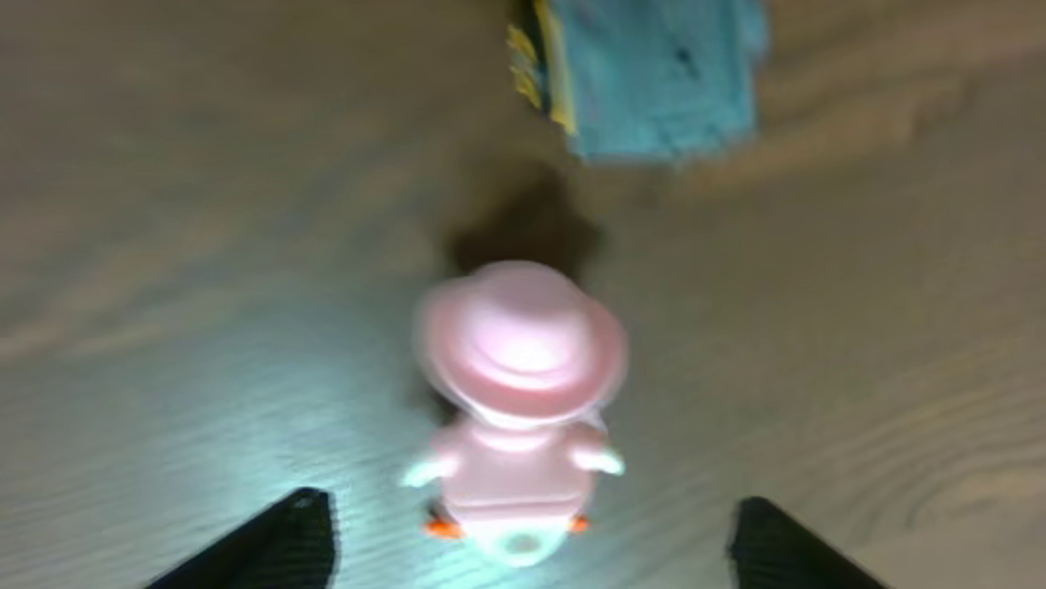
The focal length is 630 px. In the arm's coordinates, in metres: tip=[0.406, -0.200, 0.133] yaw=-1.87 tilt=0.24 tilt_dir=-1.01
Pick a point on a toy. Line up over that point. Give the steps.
Toy: pixel (523, 350)
Going straight down, the gripper lands at: (478, 350)
Gap right in the image ≈ 0.014 m
Gap up in the image ≈ 0.000 m
Image right, in the arm's axes = (cos(yaw), sin(yaw)) = (cos(-1.87), sin(-1.87)) = (-0.295, -0.956)
Image up, in the arm's axes = (-sin(yaw), cos(yaw)) = (0.956, -0.295)
Move = gap right × image right + gap up × image up = 0.014 × (-0.295, -0.956) + 0.000 × (0.956, -0.295) = (-0.004, -0.013) m
Target = tip + move = (0.406, -0.200) + (-0.004, -0.013) = (0.402, -0.213) m
Distance to move = √((-0.004)² + (-0.013)²) = 0.014 m
Lined up already (within 0.02 m)? 0.014 < 0.02, so yes
